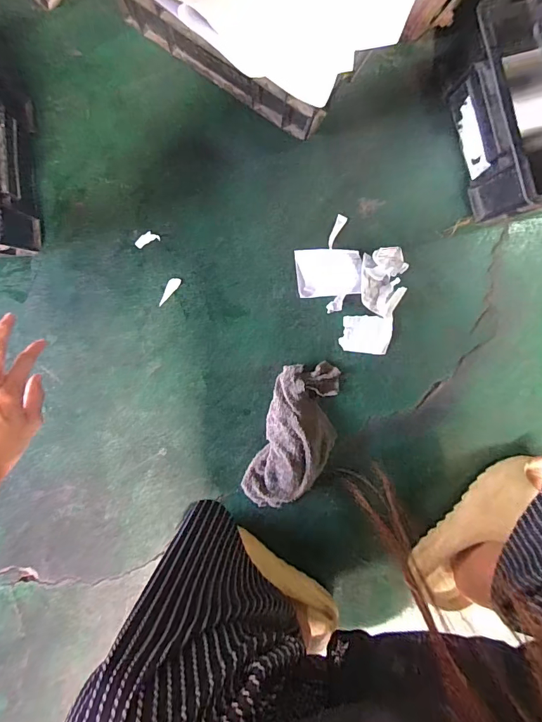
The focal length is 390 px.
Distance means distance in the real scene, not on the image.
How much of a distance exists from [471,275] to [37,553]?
771 millimetres

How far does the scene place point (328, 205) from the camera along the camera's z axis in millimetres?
568

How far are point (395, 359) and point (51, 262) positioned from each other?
1.763 feet

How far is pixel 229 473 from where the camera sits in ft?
2.018

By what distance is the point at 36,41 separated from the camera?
506 millimetres

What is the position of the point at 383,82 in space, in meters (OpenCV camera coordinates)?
(0.163, -0.409, 0.545)

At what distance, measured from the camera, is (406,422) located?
61.7 centimetres

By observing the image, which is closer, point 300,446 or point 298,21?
point 298,21

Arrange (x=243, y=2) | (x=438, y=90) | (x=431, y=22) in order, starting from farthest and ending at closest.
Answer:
(x=438, y=90), (x=431, y=22), (x=243, y=2)

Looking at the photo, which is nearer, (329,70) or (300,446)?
(329,70)

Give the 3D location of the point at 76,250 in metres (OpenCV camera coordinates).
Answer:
(-0.296, -0.169, 0.552)

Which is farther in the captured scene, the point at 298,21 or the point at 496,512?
the point at 496,512

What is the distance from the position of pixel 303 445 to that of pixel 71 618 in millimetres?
447

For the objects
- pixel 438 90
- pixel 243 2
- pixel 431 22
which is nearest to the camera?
pixel 243 2

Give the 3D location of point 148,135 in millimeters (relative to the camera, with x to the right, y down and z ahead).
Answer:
(-188, -347, 548)

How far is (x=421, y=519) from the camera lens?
0.621 m

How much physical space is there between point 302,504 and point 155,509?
0.722 feet

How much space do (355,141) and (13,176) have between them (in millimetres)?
482

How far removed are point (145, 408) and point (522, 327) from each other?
56.4cm

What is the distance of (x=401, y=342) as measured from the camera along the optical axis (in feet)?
1.965

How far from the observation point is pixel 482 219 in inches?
21.99

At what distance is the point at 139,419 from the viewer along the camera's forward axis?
1.947 feet

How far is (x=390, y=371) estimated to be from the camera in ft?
1.987
